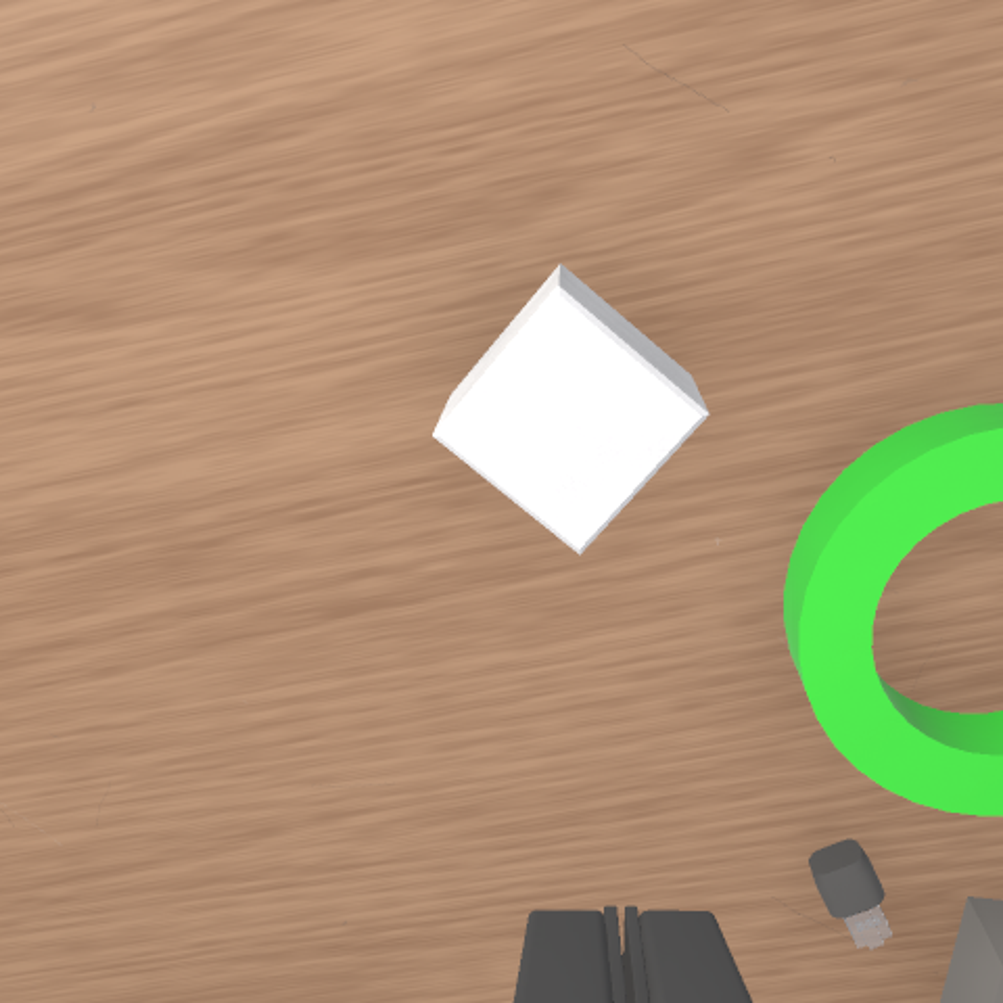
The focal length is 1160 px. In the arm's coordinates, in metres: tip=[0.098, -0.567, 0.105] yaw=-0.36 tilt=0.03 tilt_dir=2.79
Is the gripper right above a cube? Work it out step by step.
Cube: at (571, 410)
Spot straight below the gripper: (589, 427)
Gap right in the picture ~ -0.005 m
Gap up in the picture ~ 0.004 m
Picture right, in the arm's axes = (cos(yaw), sin(yaw)) = (cos(-0.36), sin(-0.36)) = (0.936, -0.352)
Picture up, in the arm's axes = (-sin(yaw), cos(yaw)) = (0.352, 0.936)
Move = gap right * picture right + gap up * picture up = -0.005 * (0.936, -0.352) + 0.004 * (0.352, 0.936) = (-0.003, 0.006) m
Goal = tip + move = (0.098, -0.567) + (-0.003, 0.006) = (0.095, -0.561) m
Distance to move = sqrt((-0.003)**2 + 0.006**2) = 0.007 m
Lined up (within 0.02 m)? 0.007 < 0.02, so yes
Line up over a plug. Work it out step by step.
Plug: at (851, 891)
Spot straight below the gripper: (589, 427)
Gap right in the picture ~ 0.083 m
Gap up in the picture ~ -0.153 m
Picture right, in the arm's axes = (cos(yaw), sin(yaw)) = (cos(-0.36), sin(-0.36)) = (0.936, -0.352)
Picture up, in the arm's axes = (-sin(yaw), cos(yaw)) = (0.352, 0.936)
Move = gap right * picture right + gap up * picture up = 0.083 * (0.936, -0.352) + (-0.153) * (0.352, 0.936) = (0.024, -0.172) m
Goal = tip + move = (0.098, -0.567) + (0.024, -0.172) = (0.122, -0.739) m
Distance to move = sqrt(0.024**2 + (-0.172)**2) = 0.174 m
Lined up already (within 0.02 m)? 0.174 >= 0.02, so no
